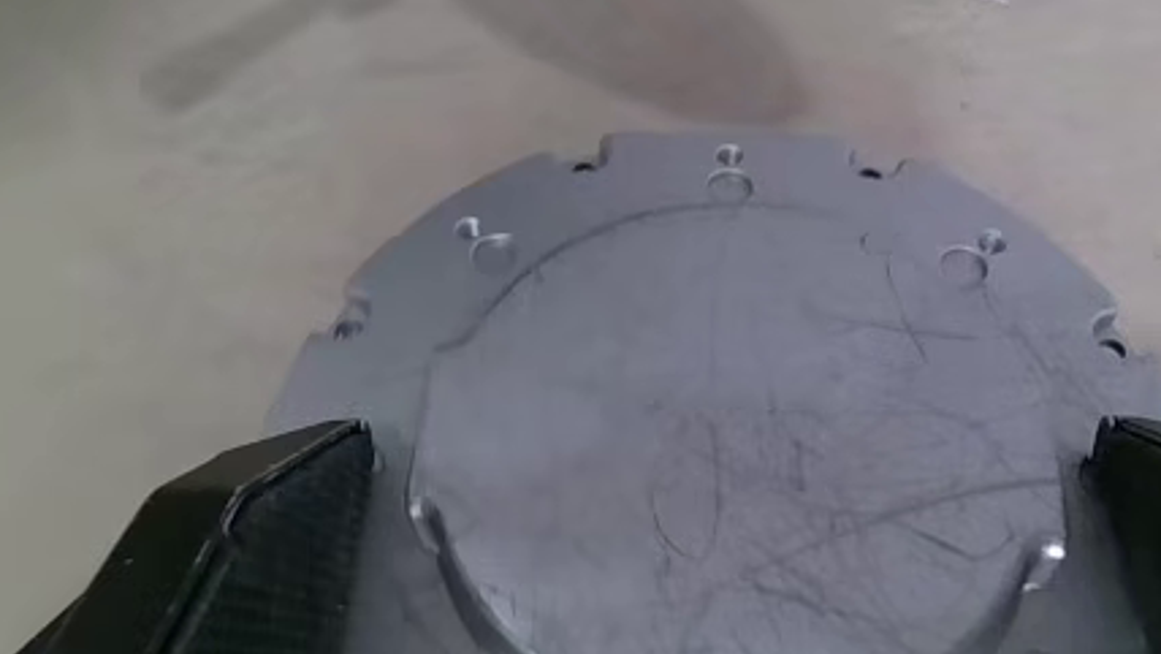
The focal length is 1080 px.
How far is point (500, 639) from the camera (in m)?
0.087
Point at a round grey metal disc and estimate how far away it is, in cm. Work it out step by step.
Pixel: (741, 630)
Edges: (357, 599), (1109, 550)
Size in pixels = √((1109 − 357)² + (599 − 550)²) = 754 px
True size ≈ 6.6 cm
Distance = focal length × true size ÷ size in pixels = 1080 × 6.6 ÷ 754 = 9.5 cm
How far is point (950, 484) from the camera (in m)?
0.095
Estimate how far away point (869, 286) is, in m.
0.106
